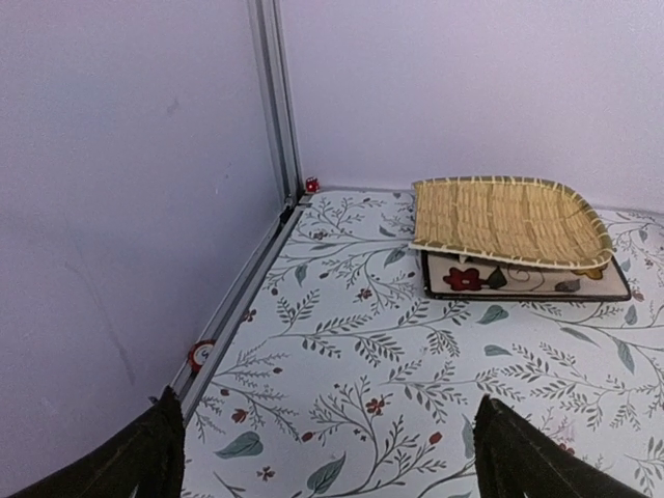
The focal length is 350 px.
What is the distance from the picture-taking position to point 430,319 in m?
0.29

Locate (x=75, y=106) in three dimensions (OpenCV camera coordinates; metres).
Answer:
(-0.168, -0.091, 0.181)

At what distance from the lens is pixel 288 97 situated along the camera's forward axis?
0.46 metres

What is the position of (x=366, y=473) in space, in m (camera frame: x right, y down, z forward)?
(0.023, 0.143, 0.188)

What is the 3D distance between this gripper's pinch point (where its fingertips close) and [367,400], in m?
0.15

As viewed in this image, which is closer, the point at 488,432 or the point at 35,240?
the point at 488,432

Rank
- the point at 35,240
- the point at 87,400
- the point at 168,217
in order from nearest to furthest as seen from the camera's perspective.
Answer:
the point at 35,240
the point at 87,400
the point at 168,217

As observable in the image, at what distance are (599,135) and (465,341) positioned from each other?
35.8 cm

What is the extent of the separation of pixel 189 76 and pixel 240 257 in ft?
0.72

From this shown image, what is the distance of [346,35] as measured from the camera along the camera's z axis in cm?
39.5

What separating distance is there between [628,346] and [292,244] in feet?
1.17

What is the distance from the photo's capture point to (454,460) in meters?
0.19

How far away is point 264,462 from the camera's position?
0.20m

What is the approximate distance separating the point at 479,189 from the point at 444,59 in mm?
167

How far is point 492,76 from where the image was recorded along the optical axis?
1.234 feet

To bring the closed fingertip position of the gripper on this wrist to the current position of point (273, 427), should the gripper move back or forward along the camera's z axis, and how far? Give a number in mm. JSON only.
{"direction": "forward", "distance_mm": 126}

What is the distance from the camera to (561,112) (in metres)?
0.37

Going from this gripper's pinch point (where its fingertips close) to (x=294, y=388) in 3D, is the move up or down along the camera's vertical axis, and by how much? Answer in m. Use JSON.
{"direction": "down", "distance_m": 0.055}

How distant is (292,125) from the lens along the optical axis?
482 mm

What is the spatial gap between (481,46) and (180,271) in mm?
424

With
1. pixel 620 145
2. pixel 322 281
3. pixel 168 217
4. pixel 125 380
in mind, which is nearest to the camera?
pixel 125 380

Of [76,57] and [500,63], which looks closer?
[76,57]

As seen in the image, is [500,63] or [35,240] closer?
[35,240]

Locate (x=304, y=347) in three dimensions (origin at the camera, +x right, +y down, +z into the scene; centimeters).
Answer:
(-2.0, 8.3, 27.7)

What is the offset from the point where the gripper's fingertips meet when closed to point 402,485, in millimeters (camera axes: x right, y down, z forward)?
(44, 95, 85)

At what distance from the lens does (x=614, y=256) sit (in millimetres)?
315

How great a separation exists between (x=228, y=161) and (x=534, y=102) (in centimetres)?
38.7
